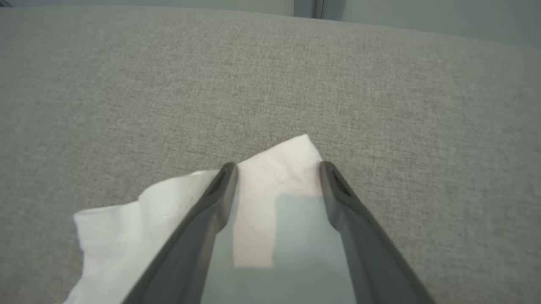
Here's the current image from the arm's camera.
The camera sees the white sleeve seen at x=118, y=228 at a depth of 9.7 cm.
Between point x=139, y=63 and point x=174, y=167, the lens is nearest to point x=174, y=167.
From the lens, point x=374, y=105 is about 11.7 cm away.
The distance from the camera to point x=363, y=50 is 13.4 cm.
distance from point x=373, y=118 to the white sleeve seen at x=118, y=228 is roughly 14.1 cm
